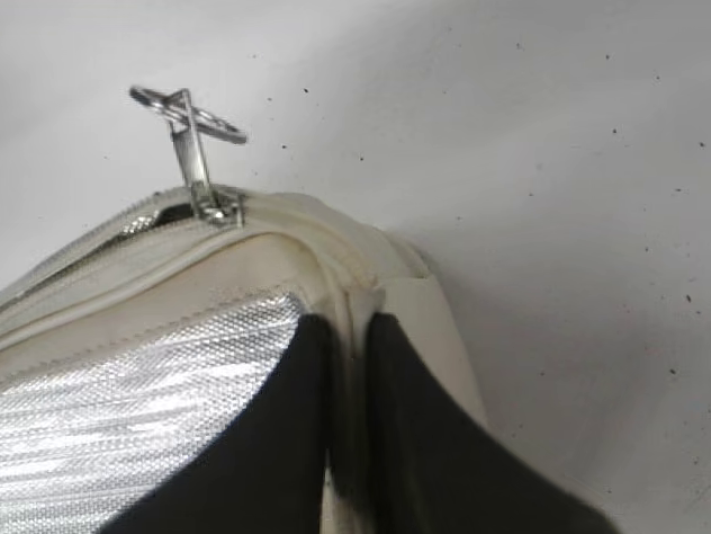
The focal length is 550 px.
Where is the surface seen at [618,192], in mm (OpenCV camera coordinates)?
(97, -28, 205)

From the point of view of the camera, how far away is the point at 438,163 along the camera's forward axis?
0.23m

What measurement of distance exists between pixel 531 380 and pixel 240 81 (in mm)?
181

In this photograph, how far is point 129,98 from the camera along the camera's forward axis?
0.891 feet

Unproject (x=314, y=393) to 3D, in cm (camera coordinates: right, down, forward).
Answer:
(-0.7, 2.0, 8.9)

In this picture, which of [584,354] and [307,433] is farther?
[584,354]

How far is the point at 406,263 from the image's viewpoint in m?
0.22

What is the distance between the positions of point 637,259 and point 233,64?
0.19m

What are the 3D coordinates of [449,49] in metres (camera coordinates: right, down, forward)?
(0.038, -0.089, 0.224)

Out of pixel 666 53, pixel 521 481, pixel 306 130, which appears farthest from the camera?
pixel 306 130

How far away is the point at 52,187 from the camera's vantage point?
0.937ft

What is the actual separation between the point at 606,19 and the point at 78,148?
24.9 centimetres

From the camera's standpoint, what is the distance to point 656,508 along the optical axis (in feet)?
0.66

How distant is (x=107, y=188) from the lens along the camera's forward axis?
27.5 cm

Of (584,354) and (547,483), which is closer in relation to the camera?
(547,483)

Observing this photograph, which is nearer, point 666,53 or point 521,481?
point 521,481

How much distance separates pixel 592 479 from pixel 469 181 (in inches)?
4.75

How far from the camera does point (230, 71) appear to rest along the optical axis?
25.5 cm

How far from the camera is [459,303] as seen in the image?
0.22 m

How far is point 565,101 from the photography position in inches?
8.30

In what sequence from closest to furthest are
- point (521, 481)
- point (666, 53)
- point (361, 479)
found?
point (521, 481)
point (361, 479)
point (666, 53)

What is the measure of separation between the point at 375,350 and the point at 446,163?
0.14 metres

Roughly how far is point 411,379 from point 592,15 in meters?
0.18
